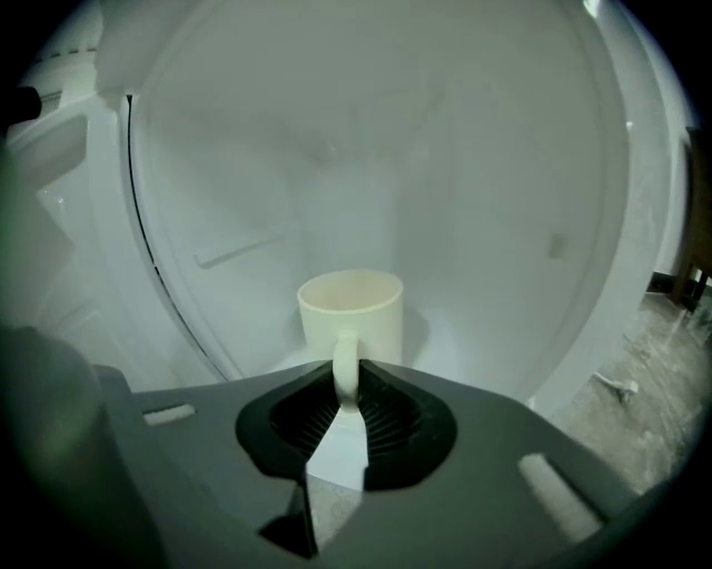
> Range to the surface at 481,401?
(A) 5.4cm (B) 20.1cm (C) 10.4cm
A
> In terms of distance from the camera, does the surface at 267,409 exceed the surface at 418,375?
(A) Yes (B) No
B
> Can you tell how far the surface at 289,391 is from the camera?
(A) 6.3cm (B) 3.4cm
A
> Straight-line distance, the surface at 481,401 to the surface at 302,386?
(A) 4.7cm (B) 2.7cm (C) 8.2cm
C
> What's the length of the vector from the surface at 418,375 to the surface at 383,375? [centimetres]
2.0cm.
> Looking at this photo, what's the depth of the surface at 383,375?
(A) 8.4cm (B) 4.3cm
A
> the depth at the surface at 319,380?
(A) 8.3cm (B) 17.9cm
A
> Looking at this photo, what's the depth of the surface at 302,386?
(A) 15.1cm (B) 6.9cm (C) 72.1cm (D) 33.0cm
B
